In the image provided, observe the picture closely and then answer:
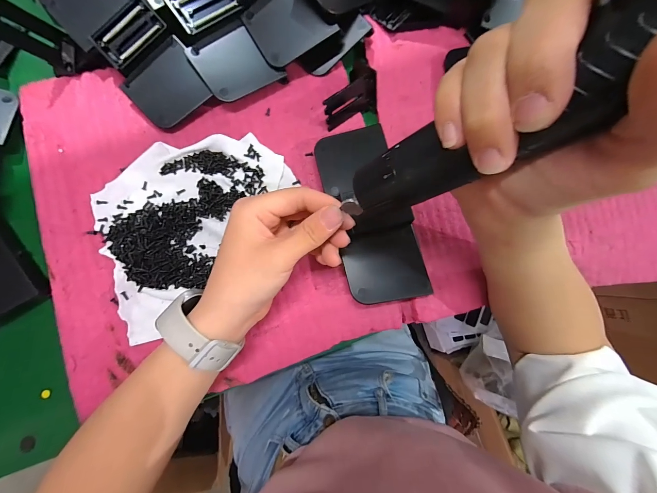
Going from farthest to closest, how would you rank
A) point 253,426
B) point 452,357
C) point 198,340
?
point 452,357 → point 253,426 → point 198,340

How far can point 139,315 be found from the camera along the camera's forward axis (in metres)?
0.254

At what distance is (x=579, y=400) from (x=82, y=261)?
41.9 centimetres

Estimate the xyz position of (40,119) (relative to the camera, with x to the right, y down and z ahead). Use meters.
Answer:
(-0.273, -0.120, 0.274)

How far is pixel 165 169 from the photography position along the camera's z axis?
27.0cm

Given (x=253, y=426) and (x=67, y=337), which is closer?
(x=67, y=337)

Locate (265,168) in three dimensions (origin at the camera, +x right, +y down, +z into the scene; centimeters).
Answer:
(-6.1, -7.5, 27.7)

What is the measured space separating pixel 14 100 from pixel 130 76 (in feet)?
0.395

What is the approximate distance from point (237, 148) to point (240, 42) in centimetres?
9.7

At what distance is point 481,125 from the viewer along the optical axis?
106 mm

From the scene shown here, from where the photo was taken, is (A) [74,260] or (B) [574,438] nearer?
(B) [574,438]

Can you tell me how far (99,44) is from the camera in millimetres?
257

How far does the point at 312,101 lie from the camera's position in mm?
293

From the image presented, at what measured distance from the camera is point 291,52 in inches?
10.78

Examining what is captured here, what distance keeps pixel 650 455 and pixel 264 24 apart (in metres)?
0.420

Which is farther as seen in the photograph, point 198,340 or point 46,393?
point 46,393

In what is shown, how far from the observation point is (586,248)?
11.63 inches

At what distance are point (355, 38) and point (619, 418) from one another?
0.380m

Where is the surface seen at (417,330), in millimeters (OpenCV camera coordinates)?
(330, 312, 1077)

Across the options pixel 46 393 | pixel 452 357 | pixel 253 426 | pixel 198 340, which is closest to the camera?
pixel 198 340

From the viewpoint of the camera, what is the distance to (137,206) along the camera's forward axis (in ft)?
0.874

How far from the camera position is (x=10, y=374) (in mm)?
263

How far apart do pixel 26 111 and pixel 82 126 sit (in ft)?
0.176
